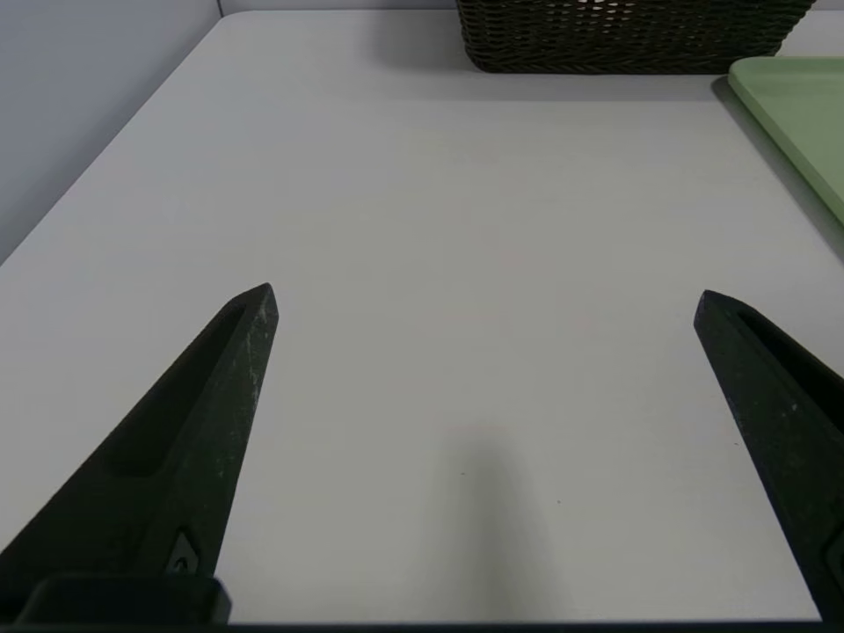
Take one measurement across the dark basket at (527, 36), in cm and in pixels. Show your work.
Physical span ≈ 23.7 cm
Edge pixels: (463, 36), (784, 36)
Span in pixels = 784 - 463 = 321 px
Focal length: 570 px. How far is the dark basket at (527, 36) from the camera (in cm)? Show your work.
Distance = focal length × physical span / span in pixels = 570 × 23.7 / 321 = 42.1 cm
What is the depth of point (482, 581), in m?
0.17
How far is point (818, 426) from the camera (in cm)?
8.3
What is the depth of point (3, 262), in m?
0.30
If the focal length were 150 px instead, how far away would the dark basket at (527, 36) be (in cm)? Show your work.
Distance = focal length × physical span / span in pixels = 150 × 23.7 / 321 = 11.1 cm
